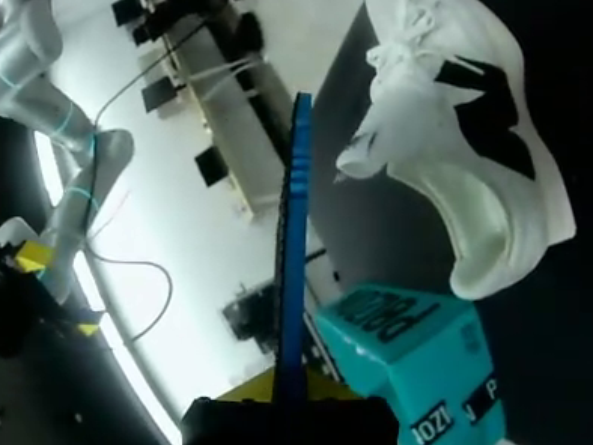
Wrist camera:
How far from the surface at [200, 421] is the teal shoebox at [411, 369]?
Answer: ~0.353 metres
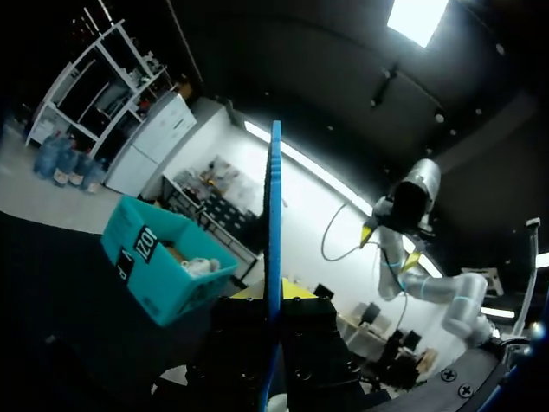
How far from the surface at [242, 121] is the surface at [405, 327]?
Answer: ~5.774 metres
